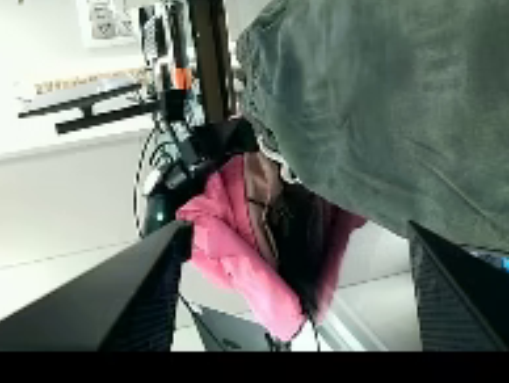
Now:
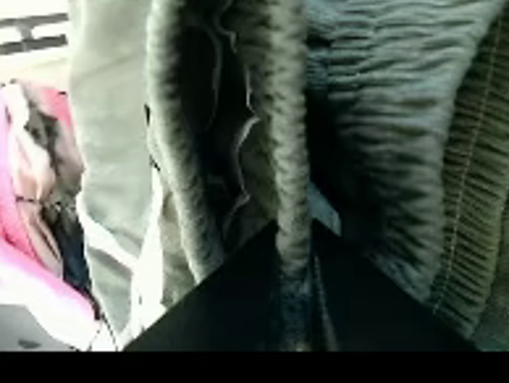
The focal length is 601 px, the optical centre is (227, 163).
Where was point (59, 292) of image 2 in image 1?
[267, 281]
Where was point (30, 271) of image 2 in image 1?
[246, 260]
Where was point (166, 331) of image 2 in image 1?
on the gripper
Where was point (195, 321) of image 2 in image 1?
on the gripper
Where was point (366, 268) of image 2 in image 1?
on the gripper
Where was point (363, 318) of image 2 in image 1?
on the gripper
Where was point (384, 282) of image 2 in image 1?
on the gripper
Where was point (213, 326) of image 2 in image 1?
on the gripper
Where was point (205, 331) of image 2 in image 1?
on the gripper
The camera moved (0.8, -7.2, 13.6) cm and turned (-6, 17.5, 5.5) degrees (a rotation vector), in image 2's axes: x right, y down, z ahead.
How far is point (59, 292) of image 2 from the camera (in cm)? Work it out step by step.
Same point in image 1: (267, 281)
Lens distortion: small
With the camera's turn undone = (267, 281) rotated by (6, -17.5, -5.5) degrees = (90, 223)
Disparity in y = 223 - 292 = -69 px
Pixels from centre = 223 - 163 = 60 px
Depth = (focal length * move down - pixels from centre * move ahead) / disparity = (601 * (-7.2) - 60 * 13.6) / (-69) = (-4327.2 - 816) / (-69) = -5143.2 / (-69) = 74.5 cm
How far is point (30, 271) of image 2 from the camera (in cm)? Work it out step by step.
Same point in image 1: (246, 260)
Lens distortion: small
With the camera's turn undone = (246, 260) rotated by (6, -17.5, -5.5) degrees = (66, 205)
Disparity in y = 205 - 271 = -66 px
Pixels from centre = 205 - 163 = 42 px
Depth = (focal length * move down - pixels from centre * move ahead) / disparity = (601 * (-7.2) - 42 * 13.6) / (-66) = (-4327.2 - 571.2) / (-66) = -4898.4 / (-66) = 74.2 cm
